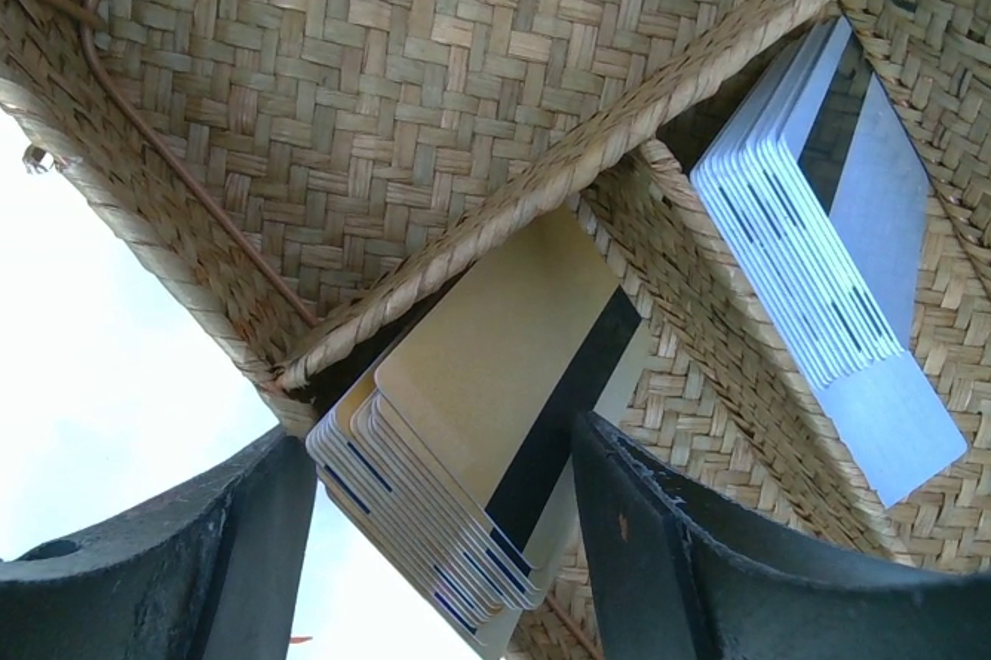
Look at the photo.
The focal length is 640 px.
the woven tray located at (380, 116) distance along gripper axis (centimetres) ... 7.0
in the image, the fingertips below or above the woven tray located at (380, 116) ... below
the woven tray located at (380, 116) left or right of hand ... left
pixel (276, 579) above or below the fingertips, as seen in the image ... below
